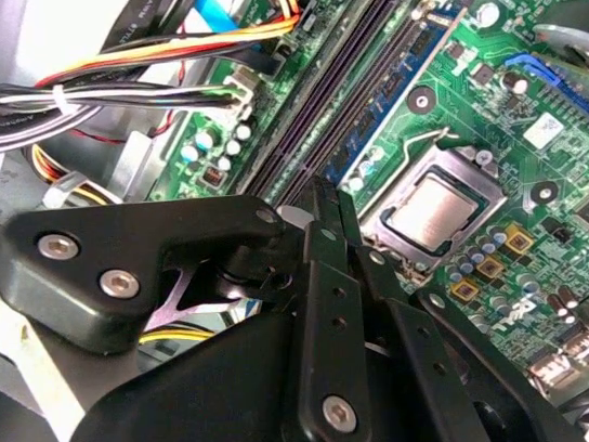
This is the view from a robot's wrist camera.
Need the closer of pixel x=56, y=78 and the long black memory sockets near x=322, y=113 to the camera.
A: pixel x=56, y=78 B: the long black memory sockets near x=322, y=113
A

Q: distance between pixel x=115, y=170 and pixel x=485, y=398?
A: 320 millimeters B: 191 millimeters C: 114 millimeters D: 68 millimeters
B

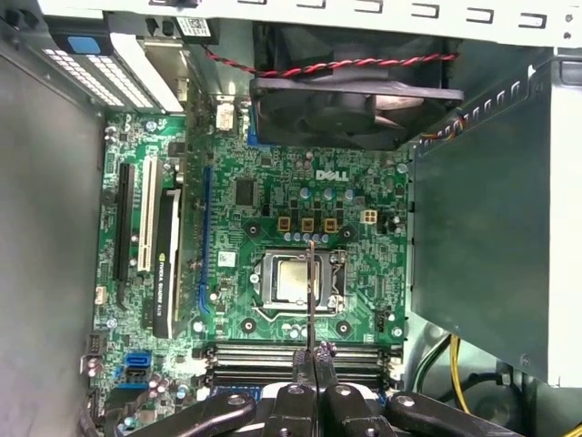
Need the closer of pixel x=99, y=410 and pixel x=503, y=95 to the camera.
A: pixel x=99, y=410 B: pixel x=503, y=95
B

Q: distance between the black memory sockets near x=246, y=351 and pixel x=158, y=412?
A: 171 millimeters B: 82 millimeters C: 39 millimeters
B

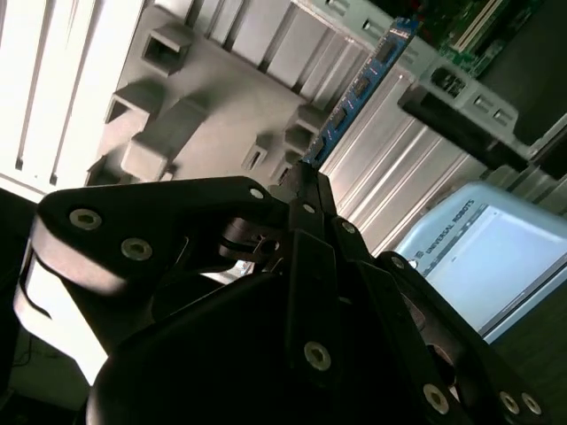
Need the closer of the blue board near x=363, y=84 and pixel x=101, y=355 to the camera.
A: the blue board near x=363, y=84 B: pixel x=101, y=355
B

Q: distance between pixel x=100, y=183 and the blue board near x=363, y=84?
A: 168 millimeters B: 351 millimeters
B

